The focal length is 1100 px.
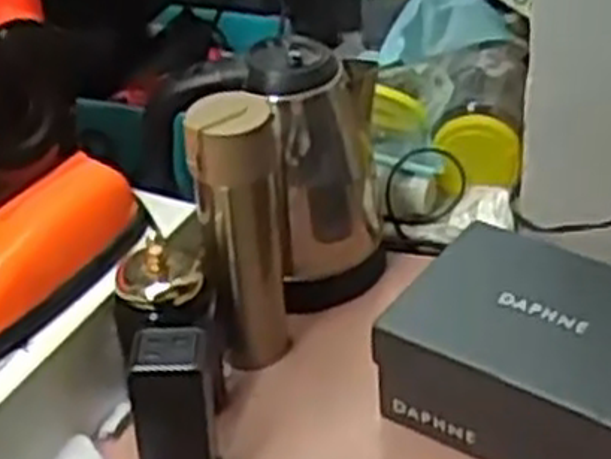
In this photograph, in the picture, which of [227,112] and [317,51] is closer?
[227,112]

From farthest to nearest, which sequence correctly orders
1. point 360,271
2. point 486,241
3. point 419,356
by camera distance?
point 360,271 → point 486,241 → point 419,356

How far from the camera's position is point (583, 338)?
80.4 centimetres

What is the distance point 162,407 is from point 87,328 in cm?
10.6

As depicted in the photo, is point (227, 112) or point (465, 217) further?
point (465, 217)

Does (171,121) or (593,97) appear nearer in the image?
(171,121)

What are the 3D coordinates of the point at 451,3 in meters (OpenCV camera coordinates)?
(0.165, -0.254, 1.251)

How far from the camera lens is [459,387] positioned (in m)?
0.812

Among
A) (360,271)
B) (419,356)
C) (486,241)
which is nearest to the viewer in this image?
(419,356)

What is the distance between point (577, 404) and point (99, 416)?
0.371m

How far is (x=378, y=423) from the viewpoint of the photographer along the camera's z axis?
0.874 metres

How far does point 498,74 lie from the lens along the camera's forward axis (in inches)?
46.20

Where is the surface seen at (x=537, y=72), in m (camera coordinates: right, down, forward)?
(0.204, -0.138, 0.976)

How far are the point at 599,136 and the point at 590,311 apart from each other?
293 mm

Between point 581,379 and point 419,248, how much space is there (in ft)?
1.087

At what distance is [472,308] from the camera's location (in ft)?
2.725

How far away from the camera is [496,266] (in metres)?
0.864

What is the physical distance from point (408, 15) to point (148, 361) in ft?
1.907

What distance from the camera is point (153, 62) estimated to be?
1.123 meters

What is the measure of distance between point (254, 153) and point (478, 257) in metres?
0.204

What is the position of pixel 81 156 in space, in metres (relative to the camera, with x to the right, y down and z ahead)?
(-0.179, -0.059, 0.884)

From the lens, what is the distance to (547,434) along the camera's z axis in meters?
0.778

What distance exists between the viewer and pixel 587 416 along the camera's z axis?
0.750 metres
